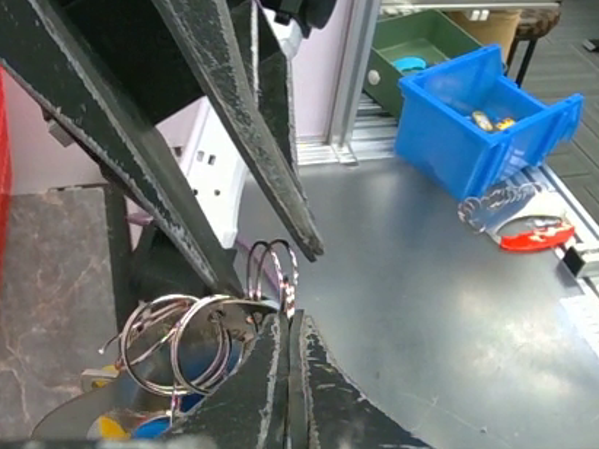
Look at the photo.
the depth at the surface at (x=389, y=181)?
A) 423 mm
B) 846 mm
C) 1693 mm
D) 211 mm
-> B
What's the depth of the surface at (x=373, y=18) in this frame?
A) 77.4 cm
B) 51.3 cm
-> A
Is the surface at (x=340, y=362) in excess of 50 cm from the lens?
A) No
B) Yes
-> B
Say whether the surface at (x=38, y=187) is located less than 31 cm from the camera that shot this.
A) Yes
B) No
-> B
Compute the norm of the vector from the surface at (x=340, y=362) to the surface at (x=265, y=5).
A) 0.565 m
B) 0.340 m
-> B
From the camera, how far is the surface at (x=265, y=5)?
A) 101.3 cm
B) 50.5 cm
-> B
